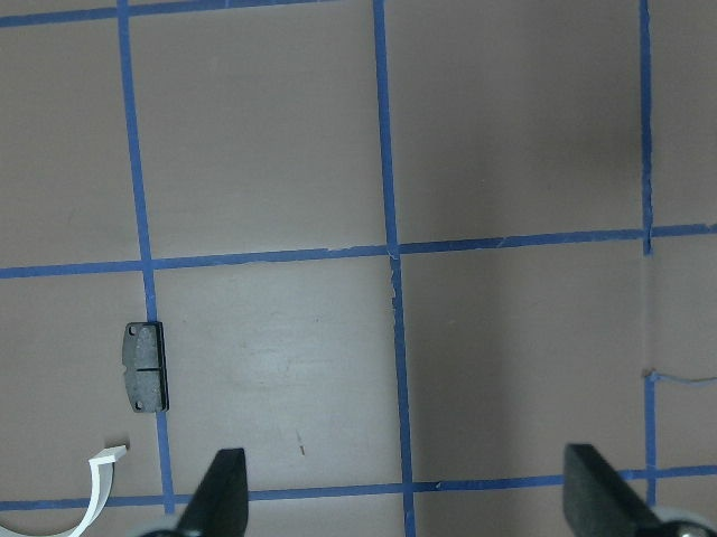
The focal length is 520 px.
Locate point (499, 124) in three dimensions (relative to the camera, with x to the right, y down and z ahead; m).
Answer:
(0.123, -0.134, 0.493)

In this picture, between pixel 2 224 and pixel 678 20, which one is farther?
pixel 2 224

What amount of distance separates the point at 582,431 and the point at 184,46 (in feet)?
1.769

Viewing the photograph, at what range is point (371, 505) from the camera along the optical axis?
54.3cm

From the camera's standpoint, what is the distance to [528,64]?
1.583 ft

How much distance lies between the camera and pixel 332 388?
52.8cm

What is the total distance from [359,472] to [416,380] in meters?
0.113

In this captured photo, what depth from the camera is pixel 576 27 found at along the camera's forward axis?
47.4cm

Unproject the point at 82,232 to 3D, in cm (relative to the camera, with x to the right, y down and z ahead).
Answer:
(-28.1, -3.4, 51.5)

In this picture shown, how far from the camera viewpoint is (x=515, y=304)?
51.3 cm

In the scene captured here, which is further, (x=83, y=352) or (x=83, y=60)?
(x=83, y=352)

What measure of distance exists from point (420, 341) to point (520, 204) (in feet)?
0.541

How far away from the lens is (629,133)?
0.484 metres

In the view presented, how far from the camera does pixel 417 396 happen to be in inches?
20.77

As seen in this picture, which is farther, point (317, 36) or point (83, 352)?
point (83, 352)

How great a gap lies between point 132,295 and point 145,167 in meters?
0.128

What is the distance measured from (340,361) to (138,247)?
0.750 feet

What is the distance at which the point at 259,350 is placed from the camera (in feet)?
1.723

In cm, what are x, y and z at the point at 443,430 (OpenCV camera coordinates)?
(7.6, 16.6, 53.1)

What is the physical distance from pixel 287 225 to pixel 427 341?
179mm

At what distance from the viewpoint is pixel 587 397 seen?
0.523 m
